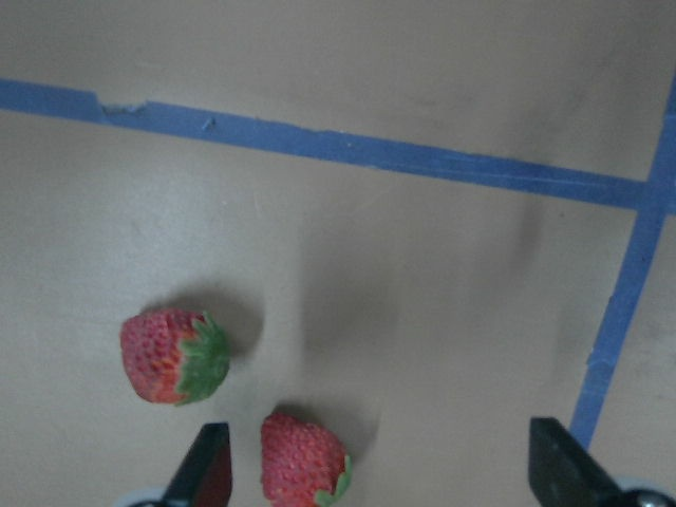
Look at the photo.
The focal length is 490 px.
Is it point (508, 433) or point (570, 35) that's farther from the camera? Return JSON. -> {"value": "point (508, 433)"}
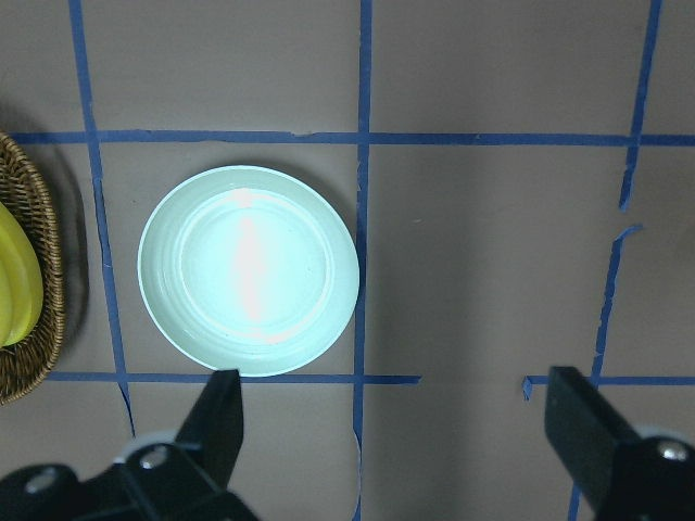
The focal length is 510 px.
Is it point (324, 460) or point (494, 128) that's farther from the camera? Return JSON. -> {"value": "point (324, 460)"}
